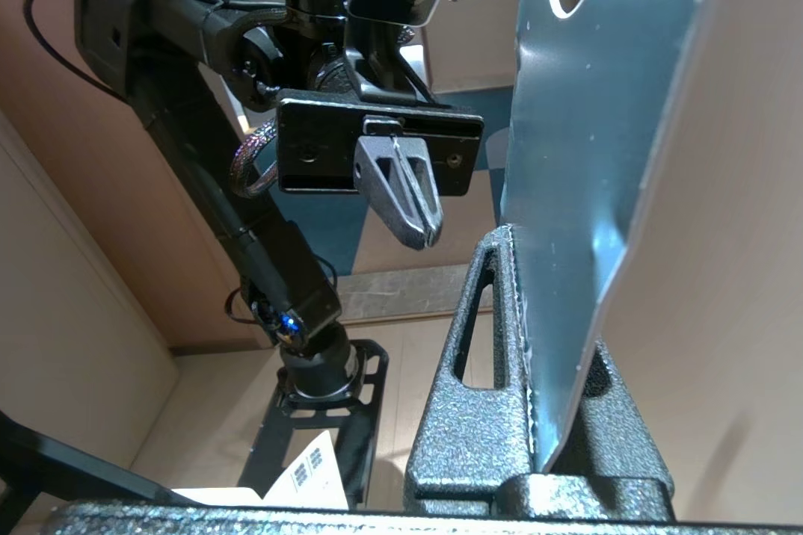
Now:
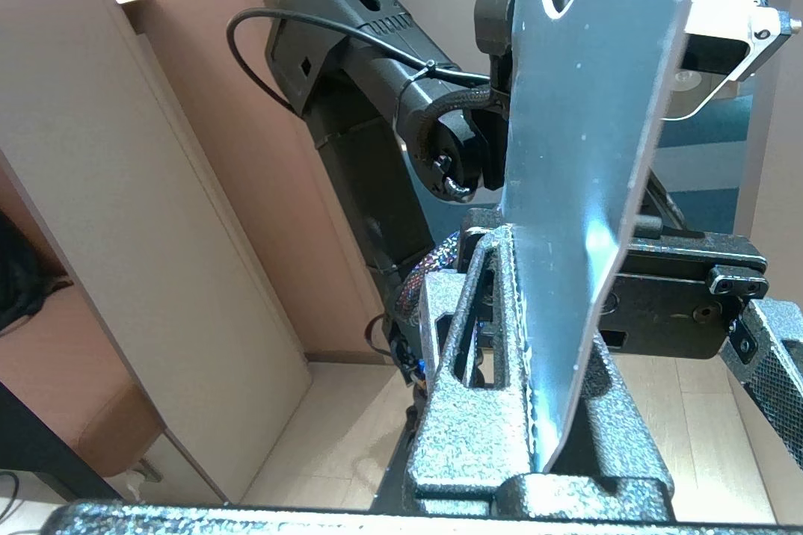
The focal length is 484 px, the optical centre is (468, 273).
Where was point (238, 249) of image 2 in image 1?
[78, 243]
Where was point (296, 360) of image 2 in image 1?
[160, 356]
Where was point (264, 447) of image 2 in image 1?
[131, 449]
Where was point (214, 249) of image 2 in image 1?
[47, 244]
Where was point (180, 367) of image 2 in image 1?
[18, 375]
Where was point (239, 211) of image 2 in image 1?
[74, 202]
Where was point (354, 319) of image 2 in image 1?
[221, 306]
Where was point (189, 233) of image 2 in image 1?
[12, 228]
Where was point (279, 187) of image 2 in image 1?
[120, 174]
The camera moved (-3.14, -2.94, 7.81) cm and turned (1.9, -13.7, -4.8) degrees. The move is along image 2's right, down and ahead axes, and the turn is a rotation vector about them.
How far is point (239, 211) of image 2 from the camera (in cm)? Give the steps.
Same point in image 1: (74, 202)
Lens distortion: small
Without the rotation = (74, 202) rotated by (-1.9, 13.7, 4.8) degrees = (244, 204)
Disparity in y = 204 - 211 = -7 px, too small to triangulate
Depth by eye: about 100.2 cm
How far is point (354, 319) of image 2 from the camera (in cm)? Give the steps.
Same point in image 1: (221, 306)
Lens distortion: small
Without the rotation = (221, 306) rotated by (-1.9, 13.7, 4.8) degrees = (351, 304)
Disparity in y = 304 - 319 = -15 px
Pixels from centre = 304 - 273 = 31 px
Depth = (focal length * move down - pixels from centre * move ahead) / disparity = (484 * (-2.94) - 31 * 7.81) / (-15) = (-1422.96 - 242.11) / (-15) = -1665.07 / (-15) = 111.0 cm
